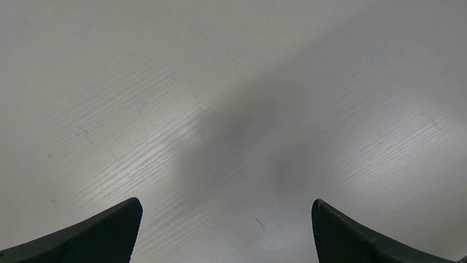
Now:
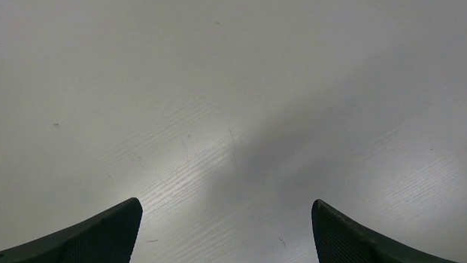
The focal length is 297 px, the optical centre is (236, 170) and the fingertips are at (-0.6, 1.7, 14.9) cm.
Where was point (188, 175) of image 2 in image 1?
[147, 150]
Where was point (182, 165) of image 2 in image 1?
[139, 139]
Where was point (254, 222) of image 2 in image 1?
[227, 203]
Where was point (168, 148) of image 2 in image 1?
[120, 118]
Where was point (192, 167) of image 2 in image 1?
[152, 141]
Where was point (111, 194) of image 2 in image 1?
[55, 176]
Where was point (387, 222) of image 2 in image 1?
[374, 196]
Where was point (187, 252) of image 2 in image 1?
[152, 240]
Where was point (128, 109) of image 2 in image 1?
[67, 71]
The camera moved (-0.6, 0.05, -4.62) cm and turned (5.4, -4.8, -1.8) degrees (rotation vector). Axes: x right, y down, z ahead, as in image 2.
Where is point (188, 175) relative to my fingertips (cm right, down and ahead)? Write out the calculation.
Same point in image 1: (147, 150)
Lens distortion: small
Without the rotation = (147, 150) rotated by (-5.4, 4.8, 1.8) degrees = (174, 176)
Disparity in x = 174 - 188 = -14 px
Pixels from centre = 174 - 236 = -62 px
Depth = (focal length * move right - pixels from centre * move ahead) / disparity = (297 * (-0.6) - (-62) * (-4.62)) / (-14) = (-178.2 - 286.44) / (-14) = -464.64 / (-14) = 33.2 cm
Right of the camera = (x - centre x) * depth / focal length = (188 - 236) * 33.2 / 297 = -5.4 cm
Down from the camera = (y - centre y) * depth / focal length = (175 - 170) * 33.2 / 297 = 0.6 cm
Offset = (right, down, depth) - fingertips = (-5.4, 0.6, 33.2) - (-0.6, 1.7, 14.9) = (-4.8, -1.1, 18.3) cm
Between the fingers? no
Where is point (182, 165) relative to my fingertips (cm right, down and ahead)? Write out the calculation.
Same point in image 1: (139, 139)
Lens distortion: small
Without the rotation = (139, 139) rotated by (-5.4, 4.8, 1.8) degrees = (167, 165)
Disparity in x = 167 - 182 = -15 px
Pixels from centre = 167 - 236 = -69 px
Depth = (focal length * move right - pixels from centre * move ahead) / disparity = (297 * (-0.6) - (-69) * (-4.62)) / (-15) = (-178.2 - 318.78) / (-15) = -496.98 / (-15) = 33.1 cm
Right of the camera = (x - centre x) * depth / focal length = (182 - 236) * 33.1 / 297 = -6.0 cm
Down from the camera = (y - centre y) * depth / focal length = (165 - 170) * 33.1 / 297 = -0.6 cm
Offset = (right, down, depth) - fingertips = (-6.0, -0.6, 33.1) - (-0.6, 1.7, 14.9) = (-5.4, -2.3, 18.2) cm
Between the fingers? no
